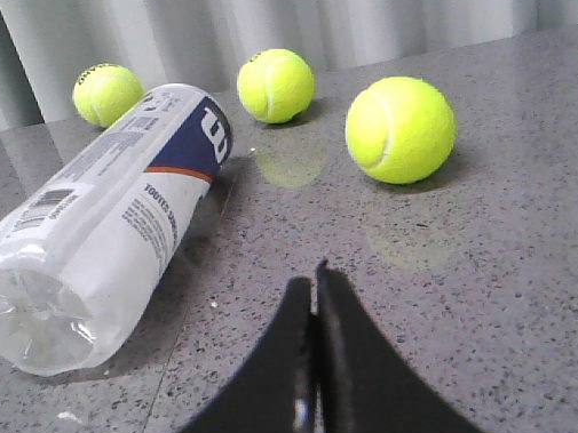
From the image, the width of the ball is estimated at 6.6 centimeters.
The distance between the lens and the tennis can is 25.3 centimeters.
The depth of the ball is 31.5 centimeters.
